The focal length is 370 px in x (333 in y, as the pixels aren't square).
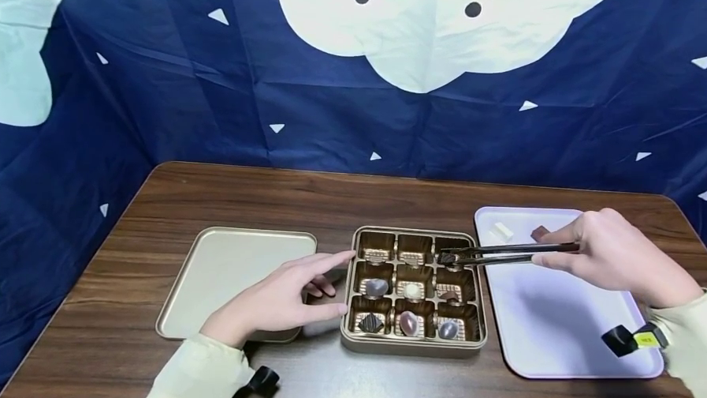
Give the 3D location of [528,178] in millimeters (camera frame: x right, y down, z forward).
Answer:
(335, -43, 680)

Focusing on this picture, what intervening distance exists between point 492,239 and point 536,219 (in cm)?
10.0

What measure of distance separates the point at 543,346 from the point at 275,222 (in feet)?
1.496

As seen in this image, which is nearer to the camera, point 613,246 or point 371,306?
point 613,246

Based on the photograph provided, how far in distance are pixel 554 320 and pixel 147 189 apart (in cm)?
71.0

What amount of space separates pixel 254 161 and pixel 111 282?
301mm

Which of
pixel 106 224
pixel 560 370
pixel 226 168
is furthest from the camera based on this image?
pixel 226 168

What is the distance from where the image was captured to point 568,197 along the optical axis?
2.215ft

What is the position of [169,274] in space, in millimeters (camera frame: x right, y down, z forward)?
(-269, 123, 581)

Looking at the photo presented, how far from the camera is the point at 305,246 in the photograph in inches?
23.35

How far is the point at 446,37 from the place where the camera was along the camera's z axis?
1.473ft

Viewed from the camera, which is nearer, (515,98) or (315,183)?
(515,98)

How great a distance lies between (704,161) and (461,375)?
59.0cm

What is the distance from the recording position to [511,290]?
0.555 metres

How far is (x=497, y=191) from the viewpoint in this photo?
2.247 ft

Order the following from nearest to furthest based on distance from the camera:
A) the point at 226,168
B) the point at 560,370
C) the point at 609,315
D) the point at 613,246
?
the point at 613,246, the point at 560,370, the point at 609,315, the point at 226,168

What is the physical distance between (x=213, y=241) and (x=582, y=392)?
0.564 m

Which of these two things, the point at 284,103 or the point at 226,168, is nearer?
the point at 284,103

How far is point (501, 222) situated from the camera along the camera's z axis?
0.623 metres

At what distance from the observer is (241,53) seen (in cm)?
52.1

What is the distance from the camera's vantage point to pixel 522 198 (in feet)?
2.198

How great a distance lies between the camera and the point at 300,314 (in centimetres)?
44.1

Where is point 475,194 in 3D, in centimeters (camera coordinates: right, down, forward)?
(23.0, -1.0, 68.0)
